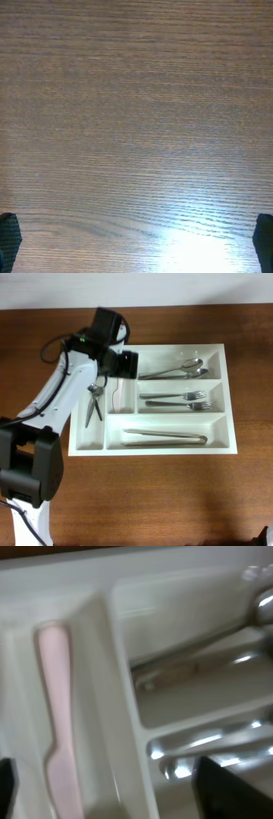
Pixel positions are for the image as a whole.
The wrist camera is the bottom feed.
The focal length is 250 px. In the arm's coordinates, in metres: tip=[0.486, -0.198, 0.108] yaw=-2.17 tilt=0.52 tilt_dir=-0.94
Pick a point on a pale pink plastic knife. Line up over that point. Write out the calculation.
Pale pink plastic knife: pixel (56, 721)
Where the gripper would land: (80, 727)
Error right in the image ≈ -0.020 m
Error up in the image ≈ 0.006 m
Image right, in the arm's axes = (cos(yaw), sin(yaw)) = (cos(-2.17), sin(-2.17)) = (-0.564, -0.826)
Image up, in the arm's axes = (-sin(yaw), cos(yaw)) = (0.826, -0.564)
Move = error right × image right + error up × image up = -0.020 × (-0.564, -0.826) + 0.006 × (0.826, -0.564) = (0.016, 0.013) m
New position = tip + move = (0.486, -0.198) + (0.016, 0.013) = (0.502, -0.185) m
Distance to move = √(0.016² + 0.013²) = 0.021 m
Lined up before moving (within 0.02 m)? 0.021 ≥ 0.02, so no
